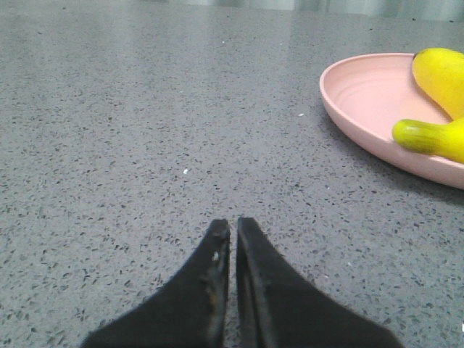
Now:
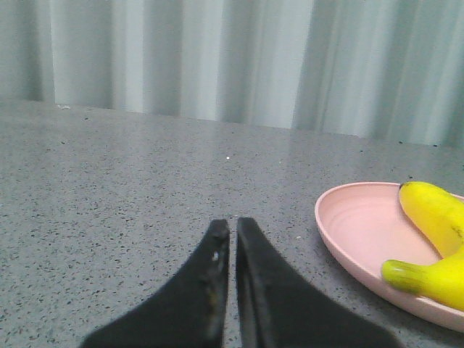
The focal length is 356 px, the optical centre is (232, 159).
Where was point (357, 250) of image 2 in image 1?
[364, 122]
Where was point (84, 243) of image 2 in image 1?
[71, 128]
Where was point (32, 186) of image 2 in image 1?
[9, 76]
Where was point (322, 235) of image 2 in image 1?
[327, 105]
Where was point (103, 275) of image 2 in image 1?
[93, 156]
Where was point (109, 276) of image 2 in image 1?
[100, 157]
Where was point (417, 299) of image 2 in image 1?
[431, 159]
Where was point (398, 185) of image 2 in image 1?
[411, 55]
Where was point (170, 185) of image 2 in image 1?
[160, 70]
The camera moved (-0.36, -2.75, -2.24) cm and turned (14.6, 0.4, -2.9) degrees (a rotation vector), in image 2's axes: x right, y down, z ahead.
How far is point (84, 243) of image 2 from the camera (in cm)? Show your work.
Match in image 1: (71, 128)
Lens distortion: small
With the camera's turn undone = (71, 128) rotated by (-14.6, -0.4, 2.9) degrees = (66, 211)
Shift in y = 211 − 243 = -32 px
Pixels from centre = 211 − 159 = 52 px
Depth = (focal length × move down − pixels from centre × move ahead) ÷ shift = (356 × (-2.75) − 52 × (-2.24)) ÷ (-32) = (-979 − (-116.48)) ÷ (-32) = -862.52 ÷ (-32) = 27.0 cm
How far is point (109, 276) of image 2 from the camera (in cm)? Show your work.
Match in image 1: (100, 157)
Lens distortion: small
With the camera's turn undone = (100, 157) rotated by (-14.6, -0.4, 2.9) degrees = (91, 243)
Shift in y = 243 − 276 = -33 px
Pixels from centre = 243 − 159 = 84 px
Depth = (focal length × move down − pixels from centre × move ahead) ÷ shift = (356 × (-2.75) − 84 × (-2.24)) ÷ (-33) = (-979 − (-188.16)) ÷ (-33) = -790.84 ÷ (-33) = 24.0 cm
